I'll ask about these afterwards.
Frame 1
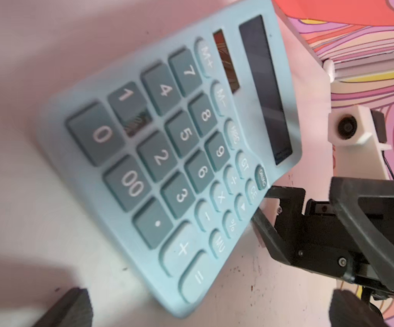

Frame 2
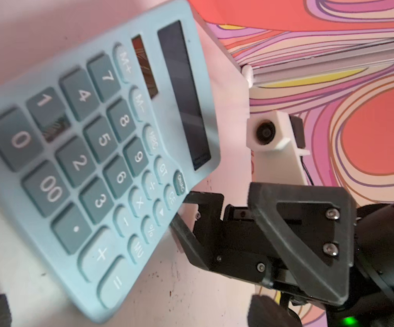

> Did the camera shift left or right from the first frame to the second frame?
right
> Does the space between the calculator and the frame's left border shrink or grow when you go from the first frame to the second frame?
shrink
